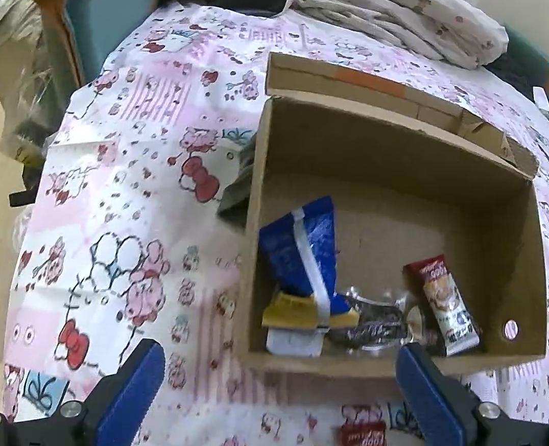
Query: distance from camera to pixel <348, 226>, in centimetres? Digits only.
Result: 30.3
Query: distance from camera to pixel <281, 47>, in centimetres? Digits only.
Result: 57.4
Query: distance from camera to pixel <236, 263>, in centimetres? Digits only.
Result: 29.1
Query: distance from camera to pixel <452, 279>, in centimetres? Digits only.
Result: 27.9
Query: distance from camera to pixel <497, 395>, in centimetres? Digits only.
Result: 24.9
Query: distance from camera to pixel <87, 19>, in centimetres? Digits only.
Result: 31.5
